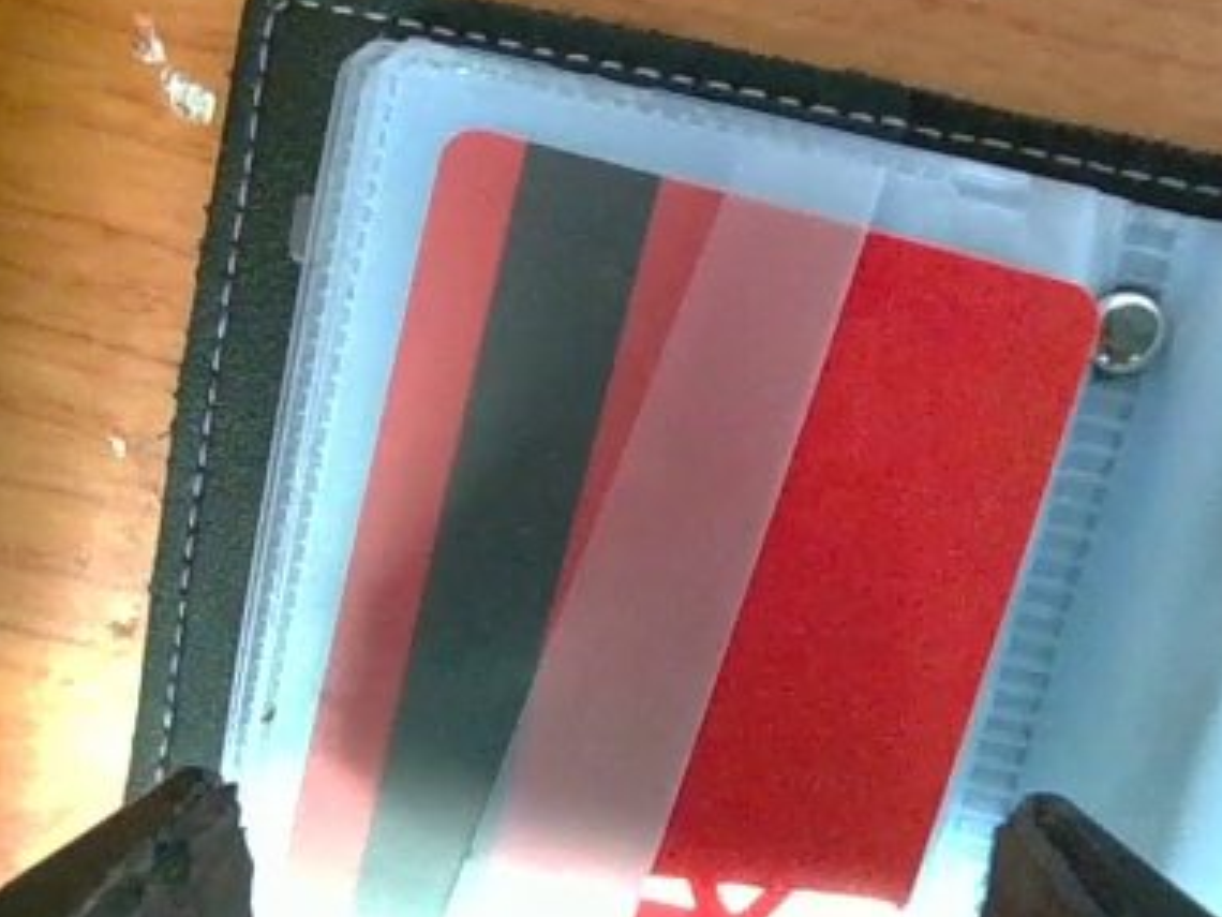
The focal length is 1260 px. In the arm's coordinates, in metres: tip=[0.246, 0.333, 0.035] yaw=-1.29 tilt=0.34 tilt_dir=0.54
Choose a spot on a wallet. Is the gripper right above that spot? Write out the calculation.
Wallet: pixel (731, 471)
Going straight down, the gripper lands at: (647, 763)
Error right in the picture ≈ 0.007 m
Error up in the picture ≈ 0.026 m
Picture right, in the arm's axes = (cos(yaw), sin(yaw)) = (cos(-1.29), sin(-1.29)) = (0.277, -0.961)
Picture up, in the arm's axes = (-sin(yaw), cos(yaw)) = (0.961, 0.277)
Move = error right × picture right + error up × picture up = 0.007 × (0.277, -0.961) + 0.026 × (0.961, 0.277) = (0.027, 0.000) m
Target = tip + move = (0.246, 0.333) + (0.027, 0.000) = (0.273, 0.333) m
Length of the move = √(0.027² + 0.000²) = 0.027 m
Lined up (within 0.02 m)? 0.027 ≥ 0.02, so no
